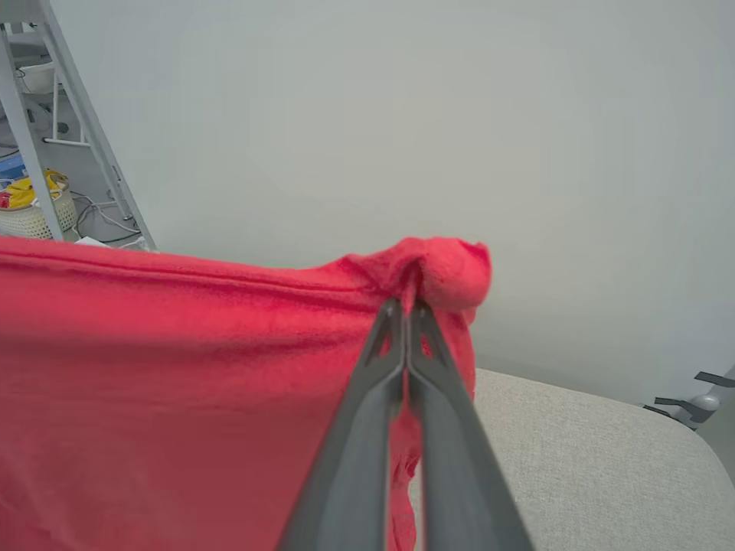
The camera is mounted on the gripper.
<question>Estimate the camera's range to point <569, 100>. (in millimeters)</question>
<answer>Looking through the camera, point <569, 100> is about 415mm away.</answer>
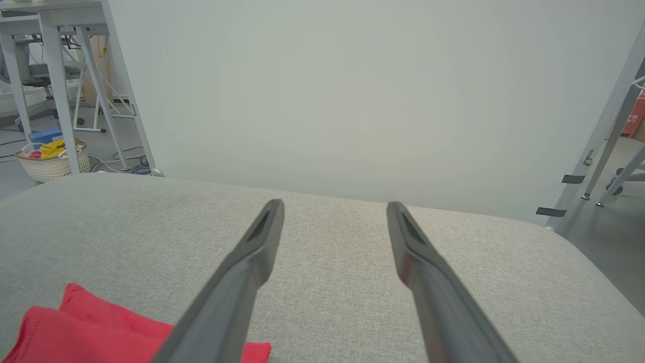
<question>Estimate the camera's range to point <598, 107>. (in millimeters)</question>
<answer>Looking through the camera, point <598, 107> is about 498mm away.</answer>
